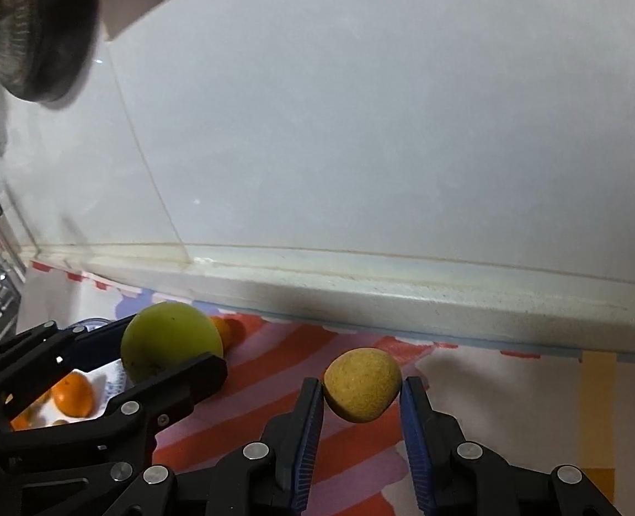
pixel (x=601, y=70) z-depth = 89 mm
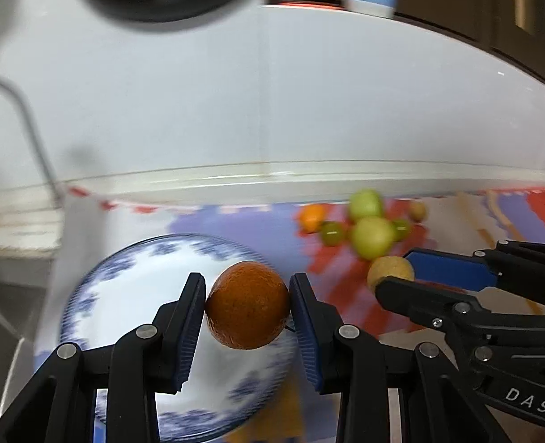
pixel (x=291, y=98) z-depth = 282 mm
